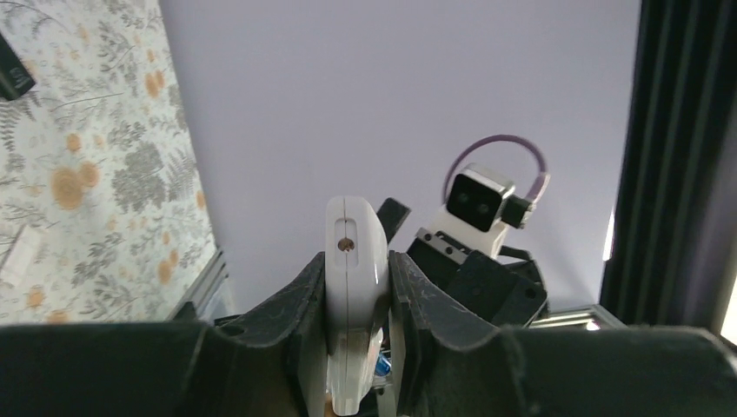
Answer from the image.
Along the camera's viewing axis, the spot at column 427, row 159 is 32.7 inches out.
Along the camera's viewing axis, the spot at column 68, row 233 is 15.4 inches out.
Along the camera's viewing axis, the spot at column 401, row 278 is 4.3 inches out.
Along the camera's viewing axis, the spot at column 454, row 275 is 11.3 inches out.
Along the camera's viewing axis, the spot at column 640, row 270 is 92.0 inches out.
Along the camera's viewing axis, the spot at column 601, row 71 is 31.2 inches out.
